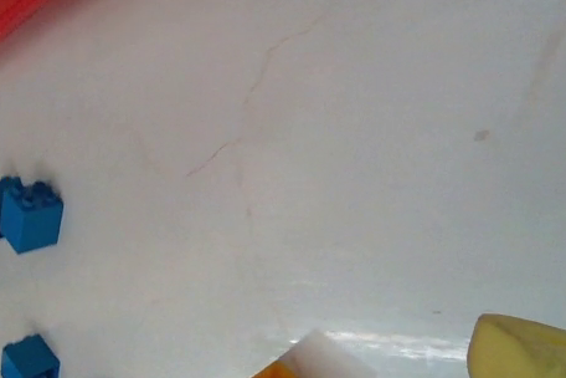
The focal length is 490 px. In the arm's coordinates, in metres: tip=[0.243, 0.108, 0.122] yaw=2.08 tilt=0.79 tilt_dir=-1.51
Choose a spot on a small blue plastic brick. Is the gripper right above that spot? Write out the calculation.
Small blue plastic brick: pixel (32, 208)
Going straight down, the gripper lands at: (436, 221)
Gap right in the image ≈ -0.267 m
Gap up in the image ≈ -0.037 m, ignoring height (the point only appears above the landing spot because of the viewpoint)
Image right, in the arm's axes = (cos(yaw), sin(yaw)) = (cos(2.08), sin(2.08)) = (-0.487, 0.873)
Image up, in the arm's axes = (-sin(yaw), cos(yaw)) = (-0.873, -0.487)
Move = gap right * image right + gap up * image up = -0.267 * (-0.487, 0.873) + (-0.037) * (-0.873, -0.487) = (0.162, -0.215) m
New position = tip + move = (0.243, 0.108) + (0.162, -0.215) = (0.405, -0.107) m
Length of the move = sqrt(0.162^2 + (-0.215)^2) = 0.269 m
Lined up (within 0.02 m)? 0.269 >= 0.02, so no
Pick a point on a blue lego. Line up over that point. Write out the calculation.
Blue lego: pixel (30, 363)
Going straight down, the gripper lands at: (436, 221)
Gap right in the image ≈ -0.300 m
Gap up in the image ≈ -0.173 m
Image right, in the arm's axes = (cos(yaw), sin(yaw)) = (cos(2.08), sin(2.08)) = (-0.487, 0.873)
Image up, in the arm's axes = (-sin(yaw), cos(yaw)) = (-0.873, -0.487)
Move = gap right * image right + gap up * image up = -0.300 * (-0.487, 0.873) + (-0.173) * (-0.873, -0.487) = (0.297, -0.178) m
New position = tip + move = (0.243, 0.108) + (0.297, -0.178) = (0.540, -0.070) m
Length of the move = sqrt(0.297^2 + (-0.178)^2) = 0.346 m
Lined up before moving (within 0.02 m)? 0.346 >= 0.02, so no
